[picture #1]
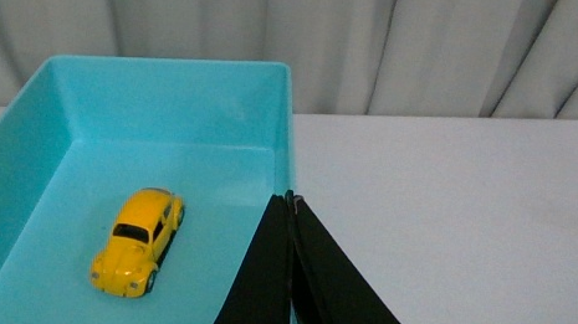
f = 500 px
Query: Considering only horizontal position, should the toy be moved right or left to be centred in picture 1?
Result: right
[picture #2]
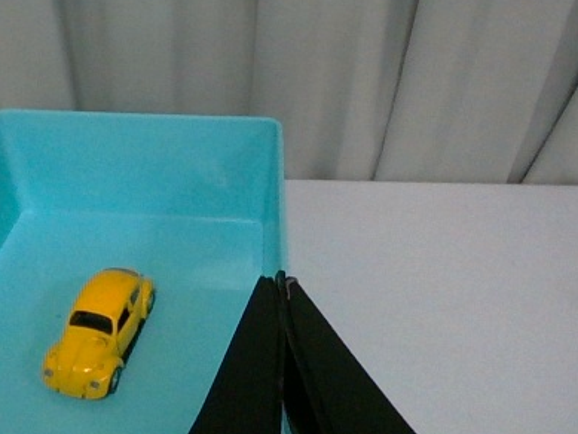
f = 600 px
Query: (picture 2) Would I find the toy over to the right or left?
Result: left
